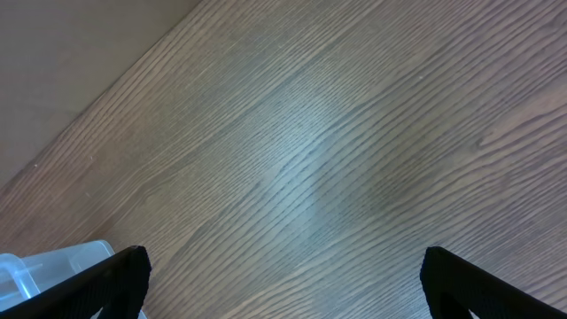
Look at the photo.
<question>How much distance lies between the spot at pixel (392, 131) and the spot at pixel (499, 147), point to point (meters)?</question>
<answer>~0.119 m</answer>
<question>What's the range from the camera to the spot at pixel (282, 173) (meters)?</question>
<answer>~0.383 m</answer>
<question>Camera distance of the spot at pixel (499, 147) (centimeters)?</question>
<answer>~32.9 cm</answer>
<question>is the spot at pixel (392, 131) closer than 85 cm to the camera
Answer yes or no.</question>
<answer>yes</answer>
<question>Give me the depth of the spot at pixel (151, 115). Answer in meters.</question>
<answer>~0.422 m</answer>
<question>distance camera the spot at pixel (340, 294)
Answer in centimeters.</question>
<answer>~36.8 cm</answer>
